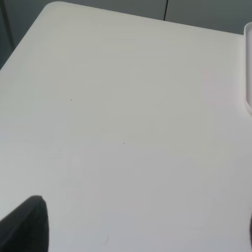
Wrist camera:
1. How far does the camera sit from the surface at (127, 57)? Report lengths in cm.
58.8
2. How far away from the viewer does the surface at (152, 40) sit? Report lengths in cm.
62.8
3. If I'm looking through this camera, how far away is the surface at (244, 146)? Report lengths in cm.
47.4
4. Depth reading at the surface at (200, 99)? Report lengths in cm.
53.2
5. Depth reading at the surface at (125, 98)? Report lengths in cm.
52.1
